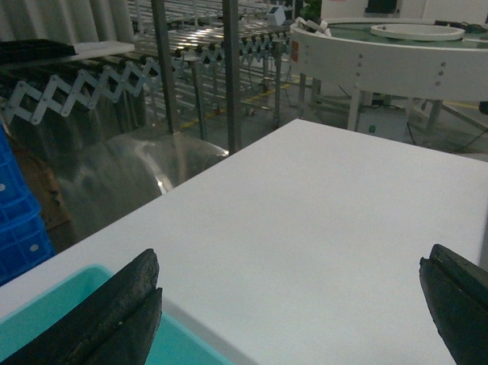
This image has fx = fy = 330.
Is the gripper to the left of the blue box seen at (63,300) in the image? no
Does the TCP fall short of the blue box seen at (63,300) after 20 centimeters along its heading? no
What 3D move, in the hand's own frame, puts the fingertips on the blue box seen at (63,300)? 19.0 centimeters to the left, 17.1 centimeters down, 12.4 centimeters forward
